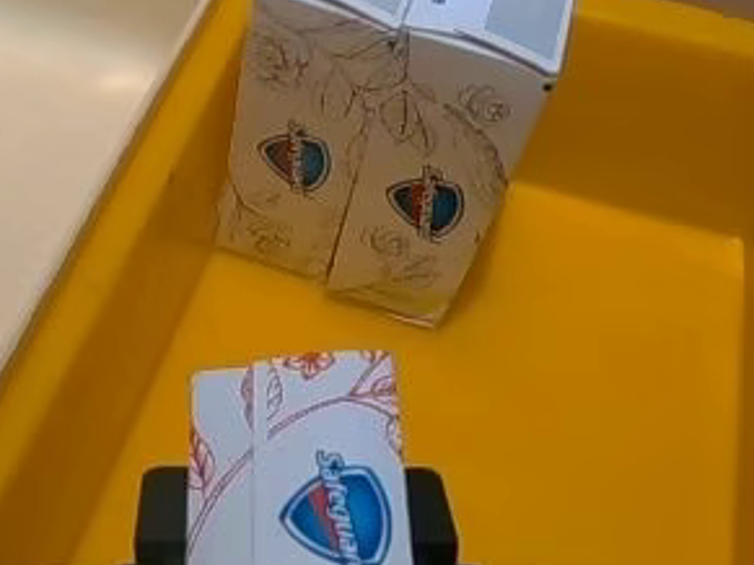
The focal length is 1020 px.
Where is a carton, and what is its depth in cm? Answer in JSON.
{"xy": [488, 22], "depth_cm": 22.1}
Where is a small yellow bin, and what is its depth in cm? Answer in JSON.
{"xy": [667, 413], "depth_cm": 28.5}
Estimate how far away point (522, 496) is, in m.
0.270
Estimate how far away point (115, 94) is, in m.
0.355
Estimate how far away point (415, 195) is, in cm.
25.6
